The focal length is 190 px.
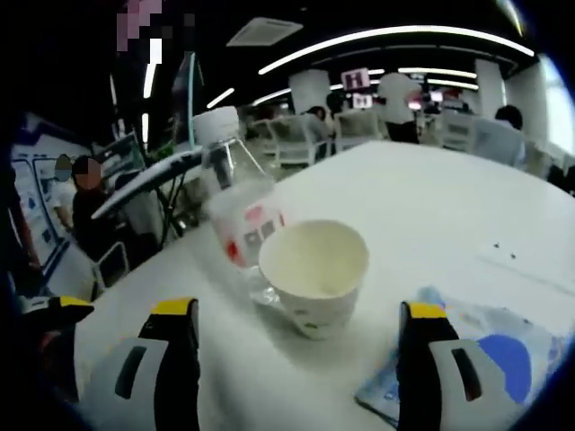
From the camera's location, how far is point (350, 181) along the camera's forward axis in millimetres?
400

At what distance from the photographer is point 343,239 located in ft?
0.424

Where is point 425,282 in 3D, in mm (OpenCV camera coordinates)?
(131, 65, 154)

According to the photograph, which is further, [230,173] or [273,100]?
[273,100]

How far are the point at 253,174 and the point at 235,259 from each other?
0.214ft

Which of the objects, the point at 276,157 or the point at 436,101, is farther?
the point at 436,101

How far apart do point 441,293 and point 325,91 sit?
5.716 meters

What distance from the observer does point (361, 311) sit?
151 mm

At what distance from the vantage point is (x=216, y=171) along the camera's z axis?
0.115m

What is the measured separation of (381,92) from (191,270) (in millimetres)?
2734

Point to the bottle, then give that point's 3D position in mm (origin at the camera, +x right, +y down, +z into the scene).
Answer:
[238, 206], at (-37, -8, 118)

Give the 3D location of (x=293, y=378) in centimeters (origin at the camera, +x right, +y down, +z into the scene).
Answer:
(-0.3, 12.3, 10.8)

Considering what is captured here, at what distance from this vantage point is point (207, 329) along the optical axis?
15.6 cm

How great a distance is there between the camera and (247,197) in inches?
4.73

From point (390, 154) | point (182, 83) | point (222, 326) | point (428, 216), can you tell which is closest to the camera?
point (222, 326)

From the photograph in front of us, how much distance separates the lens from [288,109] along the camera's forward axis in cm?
469.5

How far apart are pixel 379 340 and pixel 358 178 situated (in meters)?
0.354

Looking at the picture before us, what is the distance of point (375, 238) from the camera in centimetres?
23.2

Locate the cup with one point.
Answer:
(314, 274)
